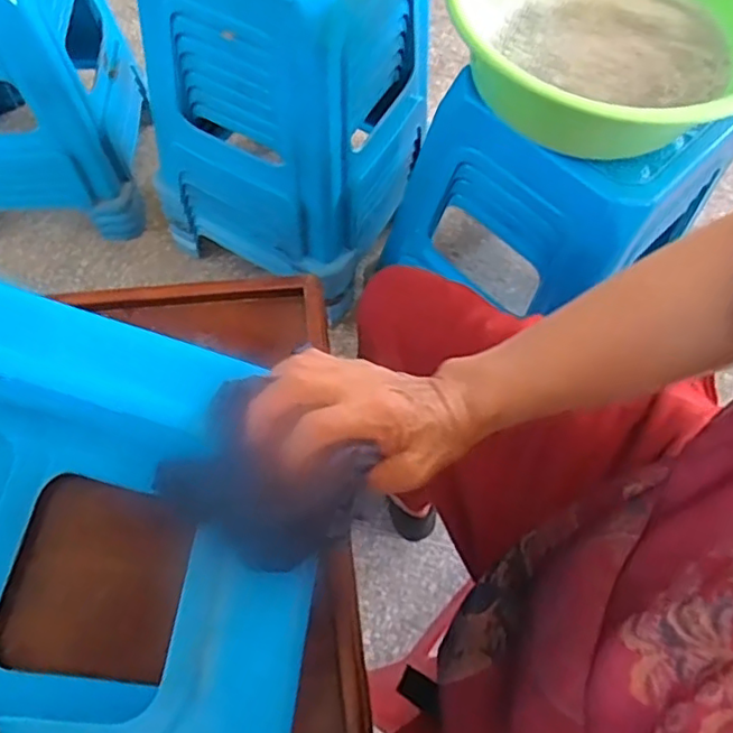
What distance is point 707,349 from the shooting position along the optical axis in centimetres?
40.9

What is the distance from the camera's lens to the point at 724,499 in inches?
12.54

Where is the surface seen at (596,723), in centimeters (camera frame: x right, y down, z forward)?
(10.1, 15.8, 32.4)

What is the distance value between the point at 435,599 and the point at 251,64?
32.47 inches

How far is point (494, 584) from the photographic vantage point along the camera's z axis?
0.539 meters

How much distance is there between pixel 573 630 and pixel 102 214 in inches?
44.21

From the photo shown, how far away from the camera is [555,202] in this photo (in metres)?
0.763

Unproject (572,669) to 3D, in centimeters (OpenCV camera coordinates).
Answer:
(12.3, 18.2, 43.8)

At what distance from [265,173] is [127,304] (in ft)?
0.990

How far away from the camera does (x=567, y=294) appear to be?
2.770 ft

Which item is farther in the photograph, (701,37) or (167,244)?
(167,244)

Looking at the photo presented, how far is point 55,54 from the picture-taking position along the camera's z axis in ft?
3.144

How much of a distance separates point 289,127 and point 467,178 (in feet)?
0.809

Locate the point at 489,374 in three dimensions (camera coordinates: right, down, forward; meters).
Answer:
(0.077, 0.004, 0.435)

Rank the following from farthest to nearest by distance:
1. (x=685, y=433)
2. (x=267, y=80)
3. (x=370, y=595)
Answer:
1. (x=370, y=595)
2. (x=267, y=80)
3. (x=685, y=433)

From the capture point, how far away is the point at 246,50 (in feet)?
2.545

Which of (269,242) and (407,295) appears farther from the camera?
(269,242)

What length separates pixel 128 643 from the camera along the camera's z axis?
639 millimetres

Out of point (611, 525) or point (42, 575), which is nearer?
point (611, 525)

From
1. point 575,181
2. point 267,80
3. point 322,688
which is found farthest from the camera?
point 267,80

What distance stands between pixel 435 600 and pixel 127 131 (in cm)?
100.0

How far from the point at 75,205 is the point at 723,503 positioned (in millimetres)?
1234

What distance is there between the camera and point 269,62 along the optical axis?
2.552ft
